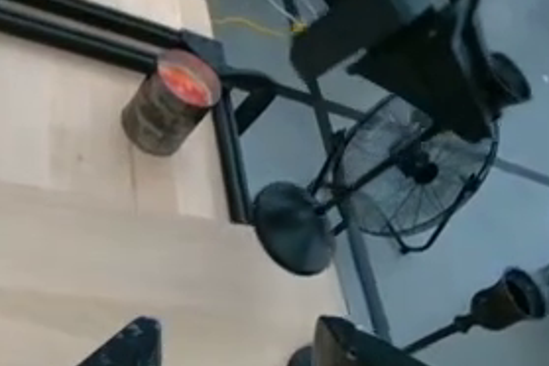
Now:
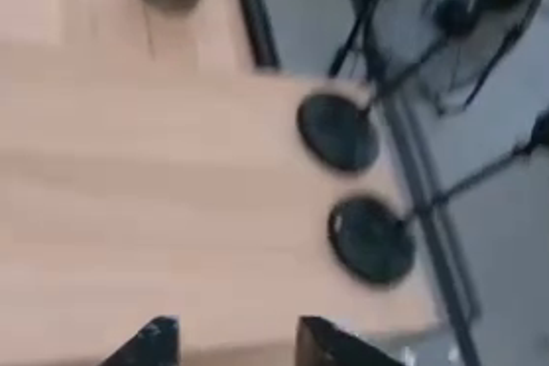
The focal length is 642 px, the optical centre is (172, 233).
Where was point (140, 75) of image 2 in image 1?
[121, 221]
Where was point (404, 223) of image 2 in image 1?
out of view
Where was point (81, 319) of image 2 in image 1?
out of view
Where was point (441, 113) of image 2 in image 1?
[404, 250]
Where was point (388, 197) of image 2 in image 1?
hidden
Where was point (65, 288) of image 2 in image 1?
out of view
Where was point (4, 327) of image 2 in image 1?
out of view
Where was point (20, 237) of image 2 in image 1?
out of view
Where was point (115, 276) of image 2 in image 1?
out of view
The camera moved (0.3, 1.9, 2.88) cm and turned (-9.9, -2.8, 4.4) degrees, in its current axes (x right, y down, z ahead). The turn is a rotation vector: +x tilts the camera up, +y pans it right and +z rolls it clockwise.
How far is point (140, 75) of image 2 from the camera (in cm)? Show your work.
Match in image 1: (121, 221)
Lens distortion: small
Without the rotation = (121, 221) rotated by (9.9, 2.8, -4.4) degrees = (147, 112)
Disparity in y = 112 - 75 = 37 px
Pixels from centre = 112 - 233 = -121 px
Depth = (focal length * move down - pixels from centre * move ahead) / disparity = (642 * 1.9 - (-121) * 2.88) / 37 = (1219.8 - (-348.48)) / 37 = 1568.28 / 37 = 42.4 cm
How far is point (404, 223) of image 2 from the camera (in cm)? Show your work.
Match in image 1: out of view, so can't triangulate
Depth ~ 44.3 cm
